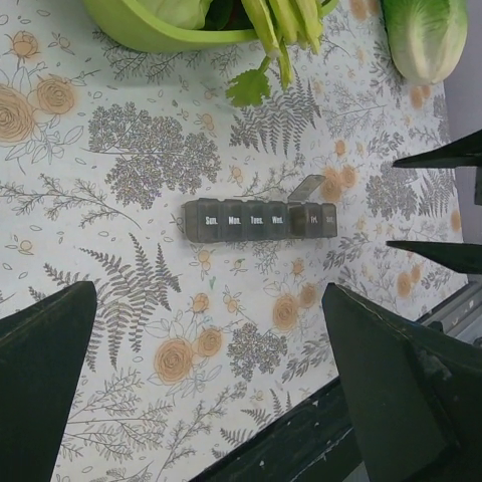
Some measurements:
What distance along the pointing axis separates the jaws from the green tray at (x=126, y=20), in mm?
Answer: 204
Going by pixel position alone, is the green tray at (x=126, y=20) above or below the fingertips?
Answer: above
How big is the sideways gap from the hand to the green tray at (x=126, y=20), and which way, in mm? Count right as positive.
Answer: -59
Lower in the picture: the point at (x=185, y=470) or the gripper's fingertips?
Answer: the point at (x=185, y=470)
